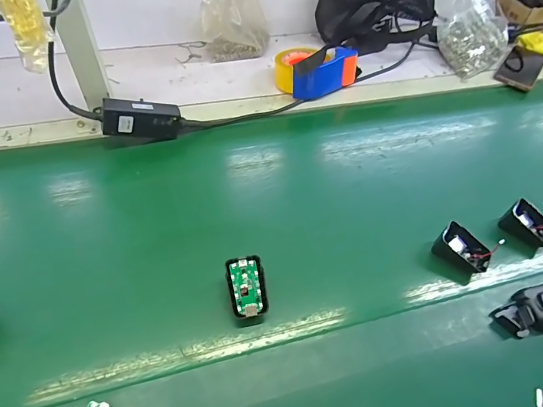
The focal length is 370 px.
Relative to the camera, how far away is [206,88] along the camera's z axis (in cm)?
72.0

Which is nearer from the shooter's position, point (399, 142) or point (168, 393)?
point (168, 393)

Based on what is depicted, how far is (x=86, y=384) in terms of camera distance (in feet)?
1.25

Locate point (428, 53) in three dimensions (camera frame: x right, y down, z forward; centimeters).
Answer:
(36.0, -34.5, 84.4)

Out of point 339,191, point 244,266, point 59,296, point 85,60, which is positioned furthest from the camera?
point 339,191

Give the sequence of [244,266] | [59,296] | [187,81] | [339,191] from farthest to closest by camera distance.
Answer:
[339,191] → [187,81] → [59,296] → [244,266]

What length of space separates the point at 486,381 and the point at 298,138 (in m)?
0.56

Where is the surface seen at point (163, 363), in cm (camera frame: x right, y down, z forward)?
(-11.7, 17.4, 39.9)

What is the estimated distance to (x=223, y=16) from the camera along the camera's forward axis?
0.70 metres

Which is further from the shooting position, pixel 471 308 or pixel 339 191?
pixel 339 191

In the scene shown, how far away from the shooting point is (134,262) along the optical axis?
0.67m

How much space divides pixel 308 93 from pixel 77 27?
38.9 centimetres

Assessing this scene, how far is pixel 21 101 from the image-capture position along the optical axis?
0.67 m

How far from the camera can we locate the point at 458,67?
31.14 inches

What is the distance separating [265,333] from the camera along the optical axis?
1.385ft

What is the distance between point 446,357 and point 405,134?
394 millimetres

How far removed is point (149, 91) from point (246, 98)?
189mm

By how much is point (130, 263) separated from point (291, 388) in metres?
0.40

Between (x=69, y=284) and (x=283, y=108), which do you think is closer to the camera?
(x=69, y=284)

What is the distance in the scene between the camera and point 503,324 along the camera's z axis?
43.4 centimetres

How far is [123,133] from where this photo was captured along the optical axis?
0.57m

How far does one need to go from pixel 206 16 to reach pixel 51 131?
0.35 metres

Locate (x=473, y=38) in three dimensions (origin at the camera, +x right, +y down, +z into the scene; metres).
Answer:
(0.430, -0.353, 0.784)
